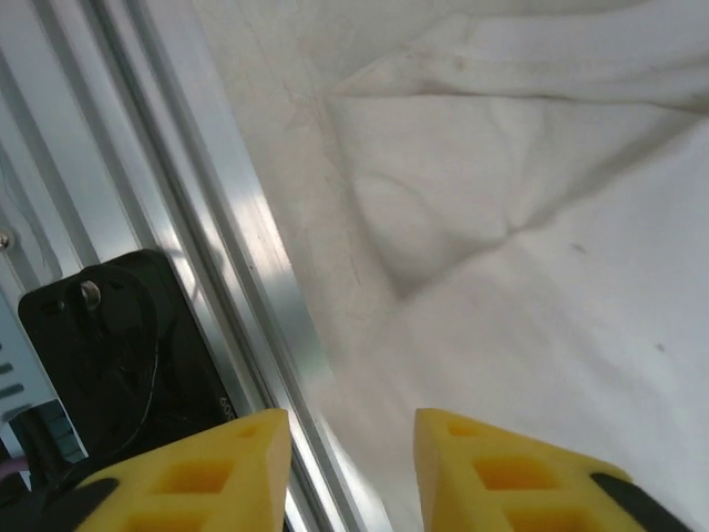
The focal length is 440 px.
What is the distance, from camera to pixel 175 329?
0.19 metres

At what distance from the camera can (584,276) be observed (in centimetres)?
17.9

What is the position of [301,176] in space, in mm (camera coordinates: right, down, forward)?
(-19, -38, 180)

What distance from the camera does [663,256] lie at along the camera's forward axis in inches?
6.91

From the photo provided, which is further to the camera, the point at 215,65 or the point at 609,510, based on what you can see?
the point at 215,65

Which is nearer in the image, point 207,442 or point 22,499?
point 207,442

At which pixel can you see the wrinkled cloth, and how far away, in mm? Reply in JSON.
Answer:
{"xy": [532, 223], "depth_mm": 177}

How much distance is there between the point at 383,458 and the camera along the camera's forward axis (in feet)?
0.65

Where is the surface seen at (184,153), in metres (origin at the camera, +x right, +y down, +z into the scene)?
(-0.069, -0.048, 0.183)

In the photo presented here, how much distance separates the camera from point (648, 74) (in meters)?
0.17

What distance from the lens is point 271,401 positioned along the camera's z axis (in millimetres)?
198

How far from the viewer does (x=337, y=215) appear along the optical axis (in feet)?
0.60

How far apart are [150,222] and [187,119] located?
4.7cm

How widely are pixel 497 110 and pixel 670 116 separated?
0.07 metres

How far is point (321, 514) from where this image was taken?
0.21m

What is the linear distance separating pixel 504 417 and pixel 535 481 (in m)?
0.13

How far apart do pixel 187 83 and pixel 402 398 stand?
162mm

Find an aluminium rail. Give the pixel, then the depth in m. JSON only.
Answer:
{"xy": [233, 255], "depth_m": 0.188}

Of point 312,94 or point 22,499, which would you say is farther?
point 312,94
